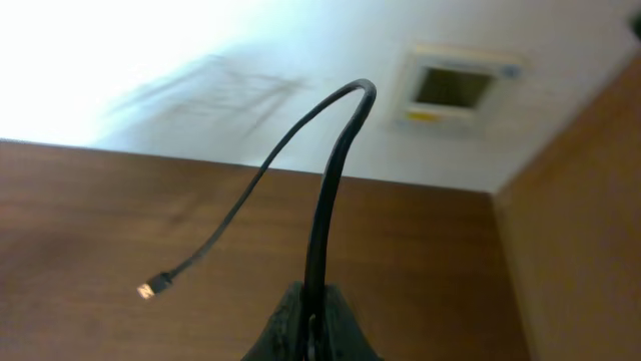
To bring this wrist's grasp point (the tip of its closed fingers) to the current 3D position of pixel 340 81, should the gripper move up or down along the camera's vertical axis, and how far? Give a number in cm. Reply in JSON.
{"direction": "up", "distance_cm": 15.4}

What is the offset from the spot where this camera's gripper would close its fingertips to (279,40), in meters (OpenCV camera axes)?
(-0.041, -0.187, 0.261)

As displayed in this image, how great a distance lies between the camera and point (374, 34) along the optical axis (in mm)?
344

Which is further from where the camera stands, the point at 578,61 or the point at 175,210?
the point at 175,210

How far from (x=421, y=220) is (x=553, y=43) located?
0.966ft

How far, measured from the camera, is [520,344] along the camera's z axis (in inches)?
17.22

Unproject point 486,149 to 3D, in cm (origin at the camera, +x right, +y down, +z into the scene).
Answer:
(25.3, -4.4, 48.5)

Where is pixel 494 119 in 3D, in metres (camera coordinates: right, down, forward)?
(0.237, -0.080, 0.433)

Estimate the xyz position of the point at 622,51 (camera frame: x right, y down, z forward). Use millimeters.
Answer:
(325, -136, 344)

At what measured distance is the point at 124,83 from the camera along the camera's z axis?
1.384ft

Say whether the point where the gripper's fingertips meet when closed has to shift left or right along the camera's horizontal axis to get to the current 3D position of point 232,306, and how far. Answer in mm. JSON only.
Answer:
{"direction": "left", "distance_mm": 112}

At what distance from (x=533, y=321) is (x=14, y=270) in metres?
0.707

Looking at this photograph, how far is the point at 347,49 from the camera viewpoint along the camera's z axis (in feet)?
1.184

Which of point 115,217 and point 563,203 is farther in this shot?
point 115,217

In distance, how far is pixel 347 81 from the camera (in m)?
0.397

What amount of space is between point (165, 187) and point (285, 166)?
0.196 metres

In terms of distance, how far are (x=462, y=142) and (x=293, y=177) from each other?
0.268 m

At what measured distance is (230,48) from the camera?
369 mm

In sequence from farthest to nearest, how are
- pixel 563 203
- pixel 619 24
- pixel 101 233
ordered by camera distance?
pixel 101 233 > pixel 563 203 > pixel 619 24

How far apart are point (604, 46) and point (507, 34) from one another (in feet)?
0.347

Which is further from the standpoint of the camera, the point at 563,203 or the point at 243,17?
the point at 563,203

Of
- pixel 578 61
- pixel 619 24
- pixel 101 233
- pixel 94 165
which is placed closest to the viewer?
pixel 619 24

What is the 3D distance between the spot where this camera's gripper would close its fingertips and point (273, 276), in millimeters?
381

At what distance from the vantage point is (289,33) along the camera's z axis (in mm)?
349

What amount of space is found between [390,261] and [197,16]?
0.403 m

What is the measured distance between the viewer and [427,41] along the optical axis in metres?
0.346

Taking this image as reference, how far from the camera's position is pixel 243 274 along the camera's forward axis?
1.494 ft
